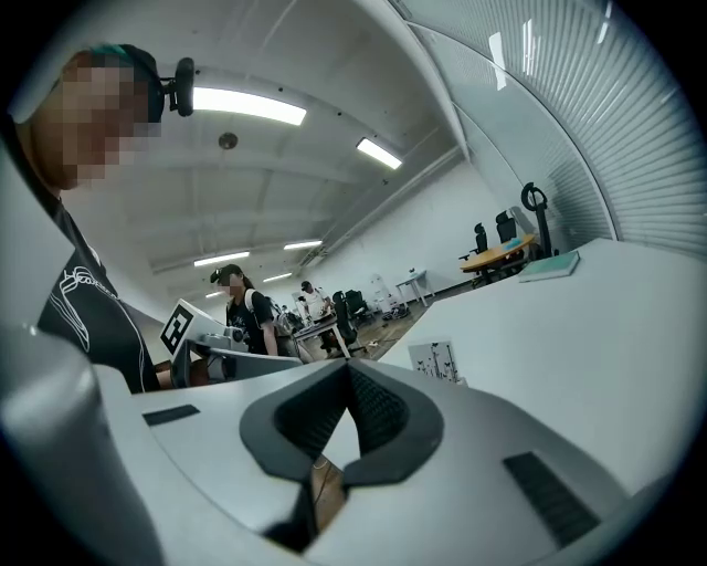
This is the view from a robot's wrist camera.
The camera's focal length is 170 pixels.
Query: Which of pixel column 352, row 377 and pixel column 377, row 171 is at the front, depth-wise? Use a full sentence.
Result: From the camera's viewpoint, the closer of pixel column 352, row 377 and pixel column 377, row 171 is pixel column 352, row 377.
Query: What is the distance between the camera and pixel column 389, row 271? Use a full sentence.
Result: Pixel column 389, row 271 appears at a camera distance of 5.15m.
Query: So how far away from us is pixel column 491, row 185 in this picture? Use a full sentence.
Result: The scene depth at pixel column 491, row 185 is 2.38m.
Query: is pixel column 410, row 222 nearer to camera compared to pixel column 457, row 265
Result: no
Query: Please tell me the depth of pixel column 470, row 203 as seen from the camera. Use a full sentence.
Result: The picture puts pixel column 470, row 203 at a depth of 3.28m.
